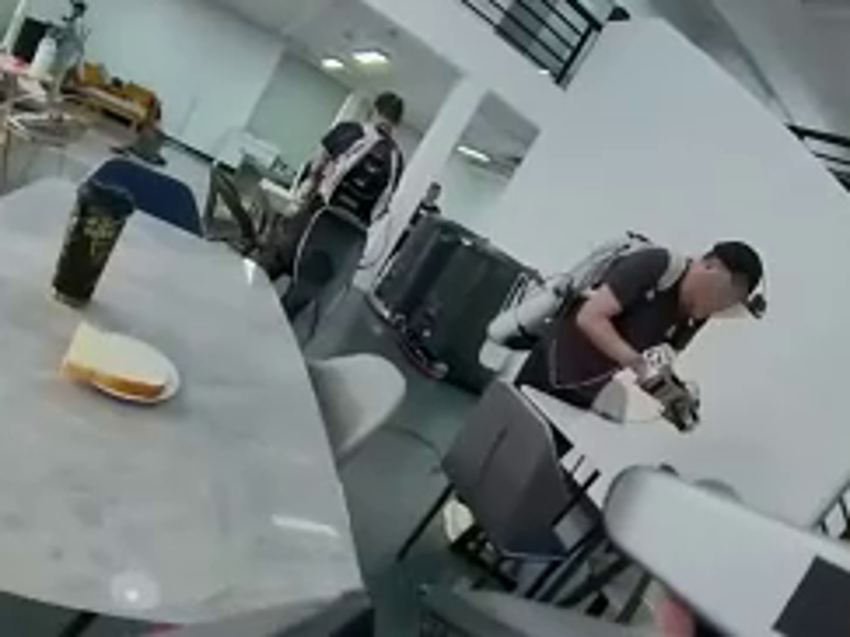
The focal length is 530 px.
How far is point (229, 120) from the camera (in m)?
6.494
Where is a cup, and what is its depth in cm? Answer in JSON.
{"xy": [92, 250], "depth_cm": 71.5}
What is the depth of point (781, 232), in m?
2.585
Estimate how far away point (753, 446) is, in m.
2.395
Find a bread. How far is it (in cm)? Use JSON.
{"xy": [106, 358], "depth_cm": 66.6}
